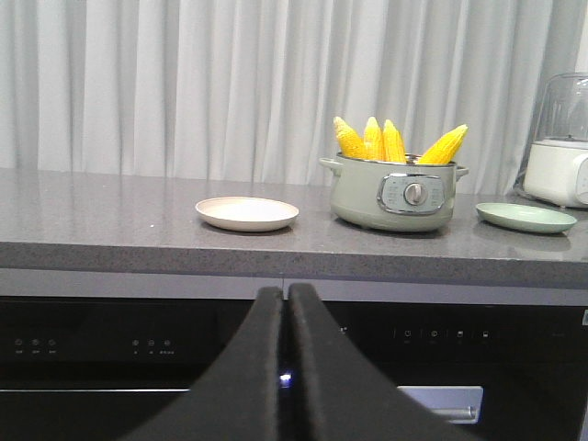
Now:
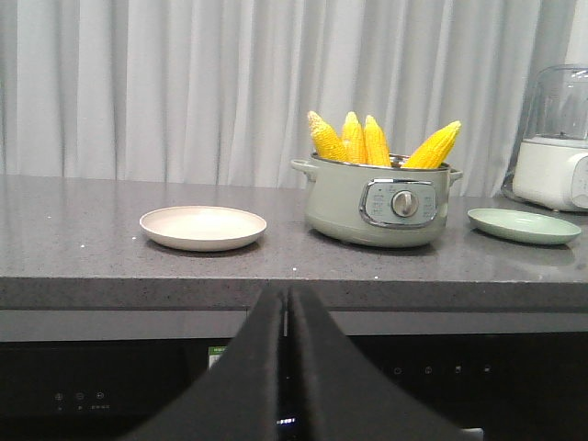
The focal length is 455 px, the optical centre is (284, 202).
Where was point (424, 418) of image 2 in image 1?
on the gripper
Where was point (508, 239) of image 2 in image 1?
[510, 228]
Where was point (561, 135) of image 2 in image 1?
[569, 138]
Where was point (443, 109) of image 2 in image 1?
[458, 113]
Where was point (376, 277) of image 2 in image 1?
[389, 253]
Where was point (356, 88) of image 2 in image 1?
[378, 95]
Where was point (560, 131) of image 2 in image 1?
[568, 134]
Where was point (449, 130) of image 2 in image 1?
[457, 133]
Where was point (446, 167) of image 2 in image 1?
[453, 164]
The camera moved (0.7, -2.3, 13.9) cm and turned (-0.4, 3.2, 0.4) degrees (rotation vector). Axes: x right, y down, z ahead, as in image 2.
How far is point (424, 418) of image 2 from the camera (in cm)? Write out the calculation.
Same point in image 1: it moves with the camera, so can't triangulate
Depth ≈ 6.3 cm
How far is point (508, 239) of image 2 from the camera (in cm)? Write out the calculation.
Same point in image 1: (510, 228)
Lens distortion: small
Without the rotation = (510, 228) rotated by (0.4, -3.2, -0.4) degrees = (479, 223)
Shift in x = 479 - 508 = -29 px
Pixels from centre = 479 - 284 = 195 px
Depth = (focal length · move right - pixels from centre · move ahead) / shift = (455 · 0.7 - 195 · 13.9) / (-29) = (318.5 - 2710.5) / (-29) = -2392 / (-29) = 82.5 cm
